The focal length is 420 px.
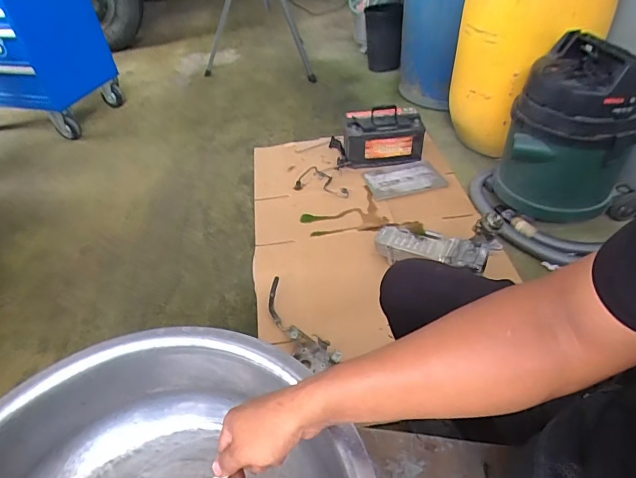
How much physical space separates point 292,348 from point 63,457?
2.018 ft

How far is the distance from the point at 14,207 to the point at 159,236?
0.663 m

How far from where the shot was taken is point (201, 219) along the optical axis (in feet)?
5.095

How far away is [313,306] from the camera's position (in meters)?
1.187

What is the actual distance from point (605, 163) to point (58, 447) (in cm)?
141.4

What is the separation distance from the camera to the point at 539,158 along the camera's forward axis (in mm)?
1227

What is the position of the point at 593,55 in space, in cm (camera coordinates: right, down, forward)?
(76.5, -50.8, 116.8)

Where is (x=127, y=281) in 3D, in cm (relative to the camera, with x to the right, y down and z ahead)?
(-61.6, 13.7, 136.0)

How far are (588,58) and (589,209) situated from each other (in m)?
0.443

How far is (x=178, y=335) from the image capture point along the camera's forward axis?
56.7 cm

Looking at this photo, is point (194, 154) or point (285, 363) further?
point (194, 154)

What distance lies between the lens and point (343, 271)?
1.307 meters

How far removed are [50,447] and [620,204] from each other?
1.589 meters

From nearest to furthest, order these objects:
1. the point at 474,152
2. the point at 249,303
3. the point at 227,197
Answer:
the point at 249,303 < the point at 227,197 < the point at 474,152

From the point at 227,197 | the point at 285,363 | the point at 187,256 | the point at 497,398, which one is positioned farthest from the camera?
the point at 227,197

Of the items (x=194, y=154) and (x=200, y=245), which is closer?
(x=200, y=245)

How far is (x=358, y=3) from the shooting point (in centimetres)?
231.1

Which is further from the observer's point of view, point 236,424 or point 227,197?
point 227,197

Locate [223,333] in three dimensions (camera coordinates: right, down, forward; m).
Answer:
(-0.127, 0.126, 0.565)

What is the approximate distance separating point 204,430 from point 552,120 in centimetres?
115.3

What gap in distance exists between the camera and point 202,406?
0.610 m

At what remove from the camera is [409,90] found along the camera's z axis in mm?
2024

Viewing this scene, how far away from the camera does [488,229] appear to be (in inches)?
44.32
